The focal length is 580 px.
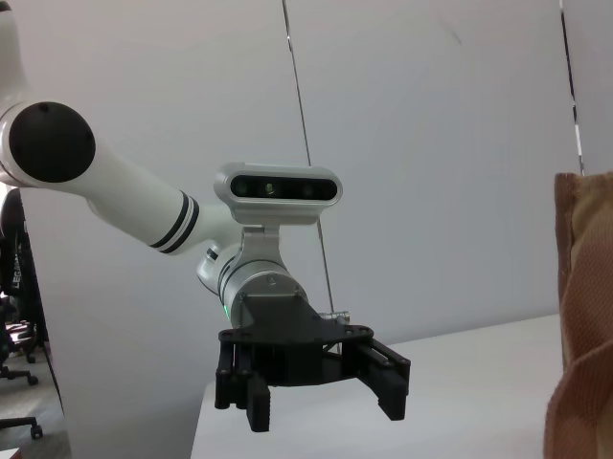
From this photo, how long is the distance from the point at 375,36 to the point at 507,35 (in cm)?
19.4

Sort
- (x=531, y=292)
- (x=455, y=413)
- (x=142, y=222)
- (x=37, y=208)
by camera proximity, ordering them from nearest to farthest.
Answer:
(x=142, y=222) < (x=455, y=413) < (x=37, y=208) < (x=531, y=292)

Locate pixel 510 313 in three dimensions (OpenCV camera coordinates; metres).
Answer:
(0.296, 0.124, 0.873)

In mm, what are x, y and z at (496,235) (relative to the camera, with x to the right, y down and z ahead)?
(273, 7, 866)

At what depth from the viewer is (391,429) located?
55.3 centimetres

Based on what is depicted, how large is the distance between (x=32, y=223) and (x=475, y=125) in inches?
24.81

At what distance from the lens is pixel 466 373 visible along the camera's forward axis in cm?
67.3

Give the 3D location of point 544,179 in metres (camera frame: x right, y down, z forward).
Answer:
(0.345, -0.077, 0.870)

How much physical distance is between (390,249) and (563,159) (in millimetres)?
294

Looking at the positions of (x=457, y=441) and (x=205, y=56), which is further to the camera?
(x=205, y=56)

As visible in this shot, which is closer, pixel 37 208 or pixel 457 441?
pixel 457 441

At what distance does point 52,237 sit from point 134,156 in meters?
0.152

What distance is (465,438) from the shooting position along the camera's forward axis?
0.514 m

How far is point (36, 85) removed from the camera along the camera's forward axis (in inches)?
30.20

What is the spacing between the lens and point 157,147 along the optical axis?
793 millimetres

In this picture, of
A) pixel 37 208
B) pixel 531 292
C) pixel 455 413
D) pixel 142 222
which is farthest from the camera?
pixel 531 292

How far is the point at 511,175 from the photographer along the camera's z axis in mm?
864

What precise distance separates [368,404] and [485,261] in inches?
13.41

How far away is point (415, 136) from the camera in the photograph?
843mm

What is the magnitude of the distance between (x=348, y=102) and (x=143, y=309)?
0.406 m

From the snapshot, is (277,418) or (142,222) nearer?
(142,222)

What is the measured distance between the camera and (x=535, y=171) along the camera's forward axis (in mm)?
868

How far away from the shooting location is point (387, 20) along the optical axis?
827mm
